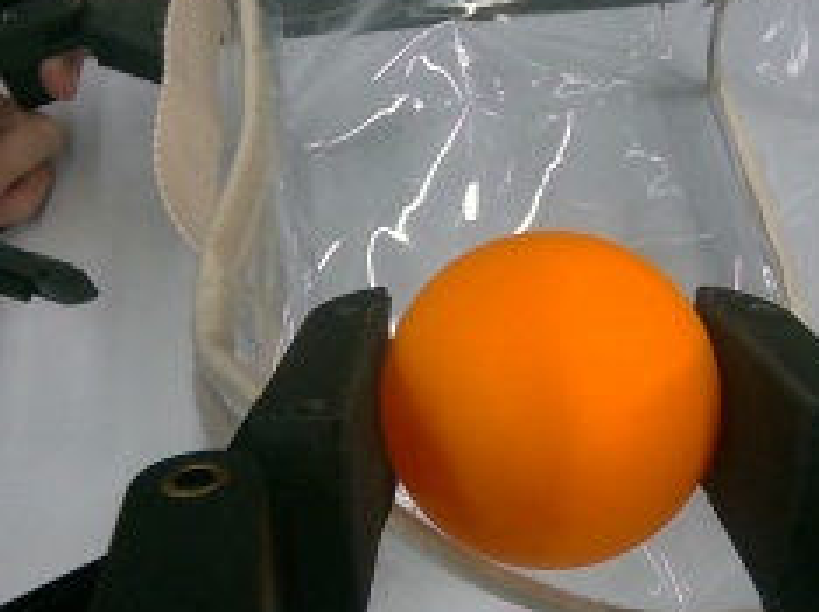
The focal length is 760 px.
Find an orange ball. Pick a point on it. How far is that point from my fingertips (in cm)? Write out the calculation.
Where the fingertips would meet: at (549, 411), depth ~ 11.2 cm
Orange ball: at (547, 379), depth ~ 8.7 cm
Forward = object depth - fingertip depth = 8.7 - 11.2 = -2.5 cm
Right of the fingertips ~ -0.2 cm
Down from the fingertips ~ -0.5 cm
Straight-line distance = sqrt(forward**2 + right**2 + down**2) = sqrt((-2.5)**2 + (-0.2)**2 + (-0.5)**2) = 2.6 cm
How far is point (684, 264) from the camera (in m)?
0.36
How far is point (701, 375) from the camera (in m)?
0.09
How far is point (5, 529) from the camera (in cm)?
31.8
